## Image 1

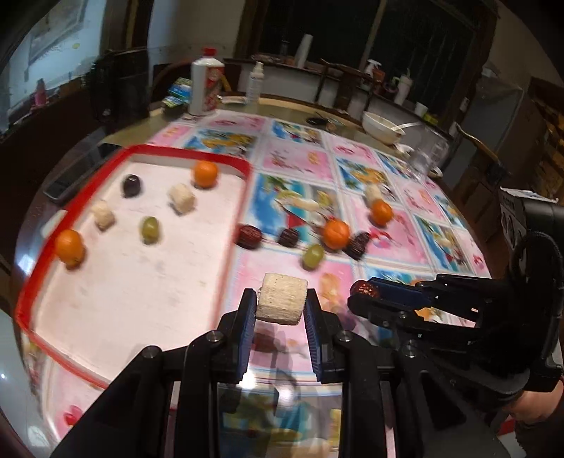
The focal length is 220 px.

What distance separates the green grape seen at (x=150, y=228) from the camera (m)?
0.186m, roughly.

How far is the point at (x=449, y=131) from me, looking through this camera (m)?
1.247m or so.

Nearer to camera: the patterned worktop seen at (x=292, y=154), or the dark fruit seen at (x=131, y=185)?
The dark fruit is nearer.

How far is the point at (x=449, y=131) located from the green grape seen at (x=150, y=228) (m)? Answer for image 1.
About 2.087m apart.

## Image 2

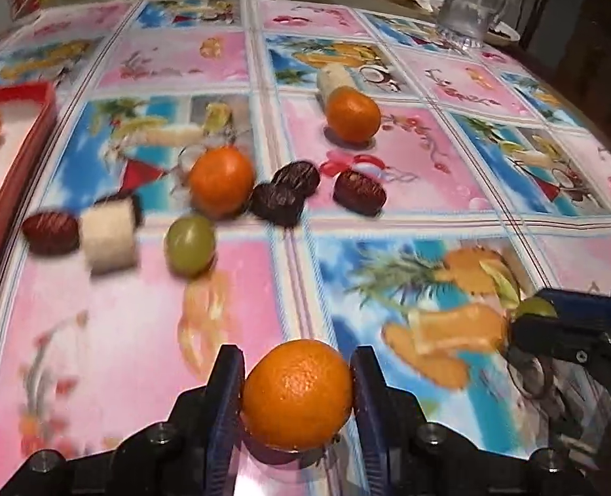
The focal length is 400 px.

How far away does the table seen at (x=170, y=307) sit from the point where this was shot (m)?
That's 0.167m.

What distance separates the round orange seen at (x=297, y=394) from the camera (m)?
I'd estimate 0.104m.

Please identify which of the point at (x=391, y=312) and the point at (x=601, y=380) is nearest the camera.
It's the point at (x=601, y=380).

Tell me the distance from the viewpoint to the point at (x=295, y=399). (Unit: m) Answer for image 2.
0.103m.

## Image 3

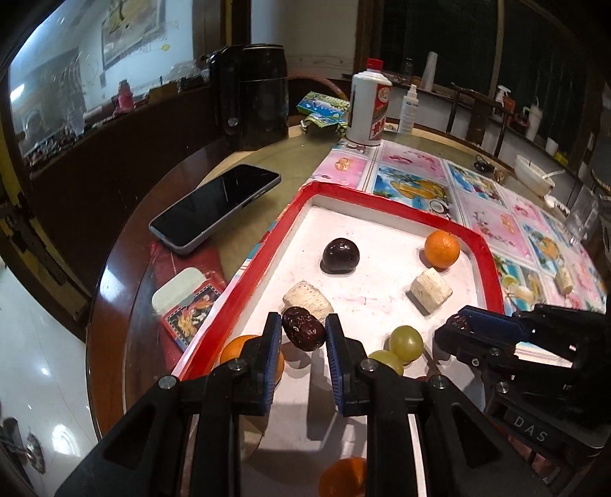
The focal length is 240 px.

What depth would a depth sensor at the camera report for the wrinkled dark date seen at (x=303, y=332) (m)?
Estimated at 0.109m.

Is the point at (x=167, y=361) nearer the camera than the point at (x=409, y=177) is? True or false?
true

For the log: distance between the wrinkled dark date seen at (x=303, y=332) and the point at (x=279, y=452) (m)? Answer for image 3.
Somewhere around 0.077m.

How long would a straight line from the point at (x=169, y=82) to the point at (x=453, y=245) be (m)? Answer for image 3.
Roughly 1.396m in a straight line.

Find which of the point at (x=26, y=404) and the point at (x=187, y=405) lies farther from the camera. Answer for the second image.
The point at (x=26, y=404) is more distant.

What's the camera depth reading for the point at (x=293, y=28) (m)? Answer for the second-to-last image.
It's 0.410m away.

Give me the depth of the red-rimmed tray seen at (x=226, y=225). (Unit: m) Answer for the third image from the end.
The red-rimmed tray seen at (x=226, y=225) sits about 0.238m away.

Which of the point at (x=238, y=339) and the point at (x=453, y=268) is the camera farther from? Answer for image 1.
That would be the point at (x=453, y=268).

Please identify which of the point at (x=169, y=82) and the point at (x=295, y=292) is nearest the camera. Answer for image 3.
Closer: the point at (x=295, y=292)

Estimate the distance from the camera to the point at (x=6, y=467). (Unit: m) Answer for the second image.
It's roughly 0.105m from the lens.

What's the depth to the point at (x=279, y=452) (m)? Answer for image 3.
Depth: 0.101m.

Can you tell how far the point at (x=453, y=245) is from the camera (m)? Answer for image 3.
I'd say 0.183m.

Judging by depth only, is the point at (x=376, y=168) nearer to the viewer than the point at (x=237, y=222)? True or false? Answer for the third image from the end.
false

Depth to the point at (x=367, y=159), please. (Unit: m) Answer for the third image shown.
The point at (x=367, y=159) sits about 0.371m away.

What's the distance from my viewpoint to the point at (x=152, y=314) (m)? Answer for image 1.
Close to 0.154m.

